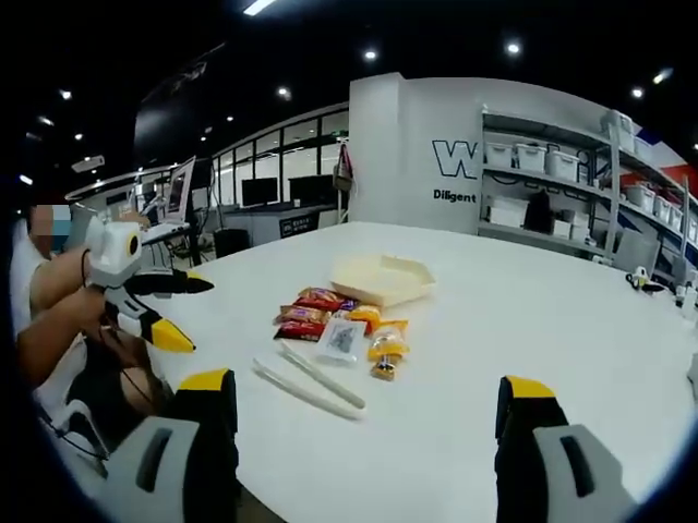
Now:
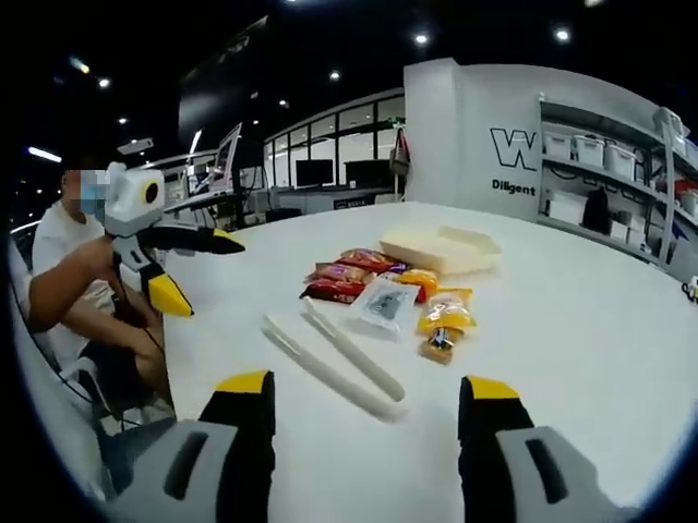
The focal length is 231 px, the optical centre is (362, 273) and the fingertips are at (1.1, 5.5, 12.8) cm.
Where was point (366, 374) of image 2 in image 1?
[336, 394]
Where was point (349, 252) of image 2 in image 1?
[305, 291]
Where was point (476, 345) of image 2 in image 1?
[411, 366]
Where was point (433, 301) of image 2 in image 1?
[377, 334]
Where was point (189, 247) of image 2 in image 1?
[166, 291]
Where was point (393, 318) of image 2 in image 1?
[349, 351]
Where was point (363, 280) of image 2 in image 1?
[322, 320]
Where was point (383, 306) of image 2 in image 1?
[340, 342]
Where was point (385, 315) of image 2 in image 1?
[343, 349]
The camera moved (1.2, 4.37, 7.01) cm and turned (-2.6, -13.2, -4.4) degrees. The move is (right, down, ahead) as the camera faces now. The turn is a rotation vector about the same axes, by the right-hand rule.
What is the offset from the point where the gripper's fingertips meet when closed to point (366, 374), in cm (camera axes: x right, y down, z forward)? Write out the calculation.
Same point in image 1: (336, 394)
Lens distortion: too large to triangulate
Depth: about 15.5 cm
Right of the camera: about 0.3 cm
Down from the camera: about 7.3 cm
From the fingertips = (right, down, depth) - fingertips = (0.3, 7.3, 15.5) - (1.1, 5.5, 12.8) = (-0.8, 1.8, 2.7) cm
Is that point where the fingertips would close? no
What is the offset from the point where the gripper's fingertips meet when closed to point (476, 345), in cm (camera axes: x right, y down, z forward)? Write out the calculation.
Same point in image 1: (411, 366)
Lens distortion: noticeable, but triangulation still works here
With the camera's turn undone = (411, 366) rotated by (2.6, 13.2, 4.4) degrees = (461, 366)
Parallax in y = 366 - 345 = 21 px
Pixels from centre = 366 - 273 = 93 px
Depth = (focal length * move down - pixels from centre * move ahead) / parallax = (231 * 4.37 - 93 * 7.01) / 21 = (1009.47 - 651.93) / 21 = 357.54 / 21 = 17.0 cm
Right of the camera: about 9.6 cm
Down from the camera: about 6.1 cm
From the fingertips = (right, down, depth) - fingertips = (9.6, 6.1, 17.0) - (1.1, 5.5, 12.8) = (8.5, 0.6, 4.2) cm
Is that point where the fingertips would close? no
